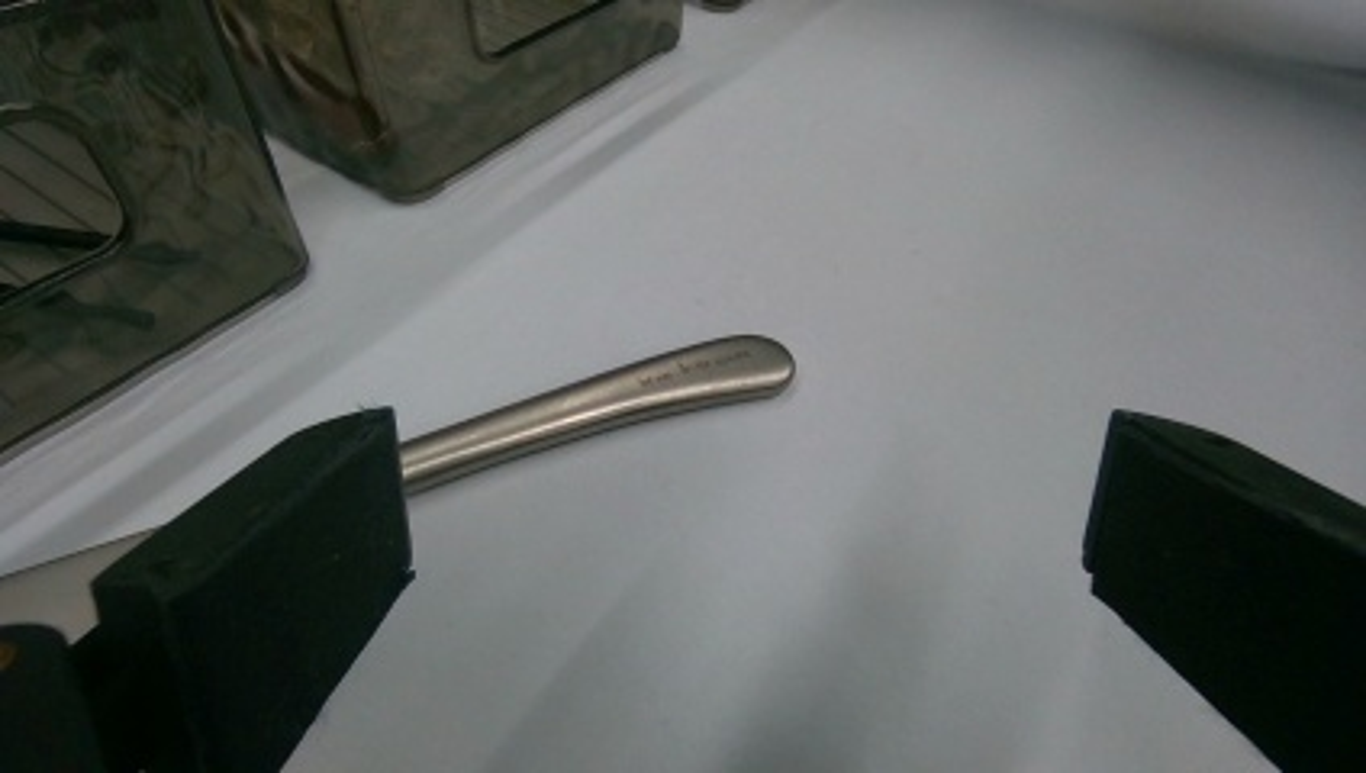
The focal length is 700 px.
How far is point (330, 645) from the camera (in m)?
0.070
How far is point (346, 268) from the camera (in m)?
0.192
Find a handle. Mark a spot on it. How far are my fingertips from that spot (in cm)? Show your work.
Where the fingertips would meet: at (742, 433), depth ≈ 11.4 cm
Handle: at (626, 394), depth ≈ 16.6 cm
Ahead = object depth - fingertip depth = 16.6 - 11.4 = 5.2 cm
Right of the fingertips ≈ -2.3 cm
Down from the fingertips ≈ -0.6 cm
Distance = √(ahead² + right² + down²) = √(5.2² + (-2.3)² + (-0.6)²) = 5.7 cm
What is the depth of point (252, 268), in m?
0.174
